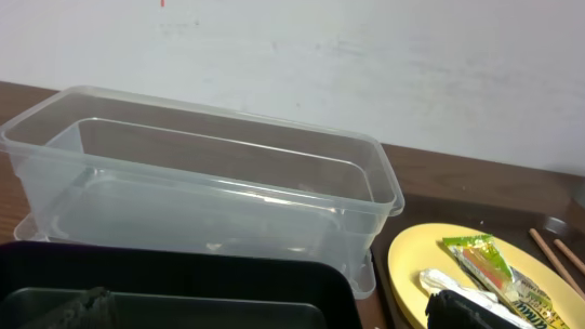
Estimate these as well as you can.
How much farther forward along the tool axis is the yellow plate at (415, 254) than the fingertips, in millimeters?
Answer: 218
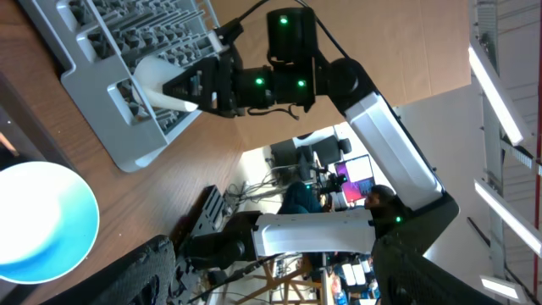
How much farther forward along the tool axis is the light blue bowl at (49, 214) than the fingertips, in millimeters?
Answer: 182
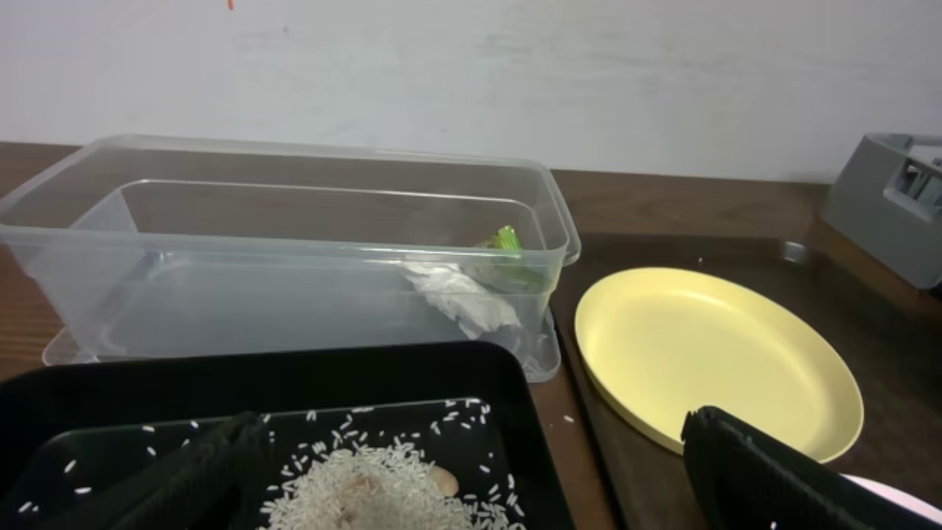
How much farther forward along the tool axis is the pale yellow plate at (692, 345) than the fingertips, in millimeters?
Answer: 219
